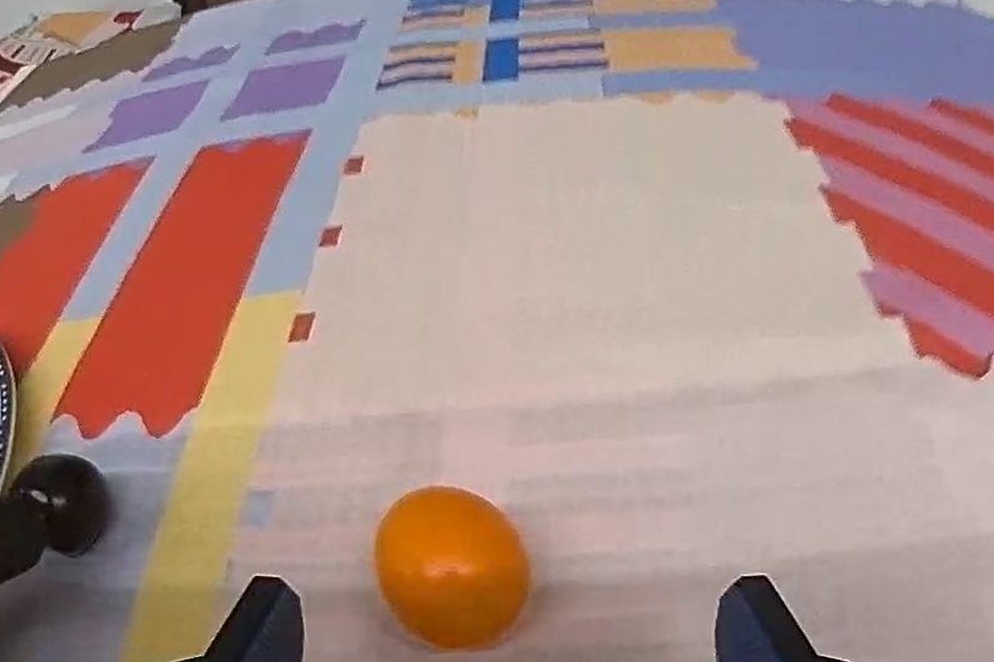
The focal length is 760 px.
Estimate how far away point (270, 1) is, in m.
0.506
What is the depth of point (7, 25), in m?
1.330
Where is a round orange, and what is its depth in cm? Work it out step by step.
Pixel: (453, 568)
Edge pixels: (375, 531), (525, 606)
Apparent size = √((525 − 375)² + (606 − 531)²) = 168 px
Physical size ≈ 3.5 cm
Distance from the camera = focal length × physical size / apparent size = 760 × 3.5 / 168 = 15.8 cm
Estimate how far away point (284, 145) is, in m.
0.332
